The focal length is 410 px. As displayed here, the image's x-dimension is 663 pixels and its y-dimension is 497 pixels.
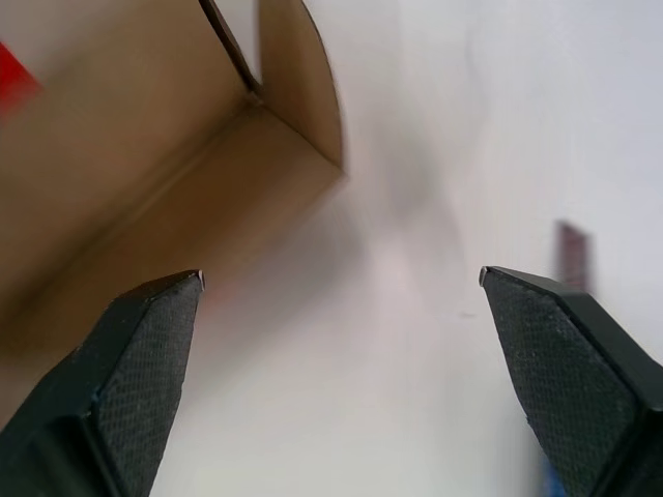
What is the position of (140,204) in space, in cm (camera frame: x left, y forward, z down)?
(8.3, 18.2, -1.9)

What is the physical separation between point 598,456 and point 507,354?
32 millimetres

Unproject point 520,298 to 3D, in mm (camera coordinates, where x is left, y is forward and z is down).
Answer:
(-41, 85, 11)

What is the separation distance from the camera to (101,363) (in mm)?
60

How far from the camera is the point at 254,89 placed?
0.186 m

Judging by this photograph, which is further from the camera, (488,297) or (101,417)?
(488,297)

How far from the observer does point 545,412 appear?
74mm

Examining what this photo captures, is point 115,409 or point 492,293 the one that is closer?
point 115,409

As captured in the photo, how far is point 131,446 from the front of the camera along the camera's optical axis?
0.063 meters

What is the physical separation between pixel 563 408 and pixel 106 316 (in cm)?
8.1

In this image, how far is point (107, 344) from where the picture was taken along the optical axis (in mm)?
64

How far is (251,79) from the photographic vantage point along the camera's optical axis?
0.602 feet

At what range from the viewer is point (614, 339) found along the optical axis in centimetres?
6.4

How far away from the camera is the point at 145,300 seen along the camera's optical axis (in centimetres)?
7.2

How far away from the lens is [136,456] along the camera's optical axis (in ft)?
0.214

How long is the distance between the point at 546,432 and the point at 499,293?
3.2 centimetres

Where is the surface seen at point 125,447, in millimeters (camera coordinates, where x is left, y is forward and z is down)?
(31, 62, 31)

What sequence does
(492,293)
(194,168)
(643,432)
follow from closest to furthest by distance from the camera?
(643,432) → (492,293) → (194,168)

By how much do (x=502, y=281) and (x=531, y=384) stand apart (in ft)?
0.080

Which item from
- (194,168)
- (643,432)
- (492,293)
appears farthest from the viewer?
(194,168)

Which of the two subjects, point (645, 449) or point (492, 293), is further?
point (492, 293)

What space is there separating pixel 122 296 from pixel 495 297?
0.272ft
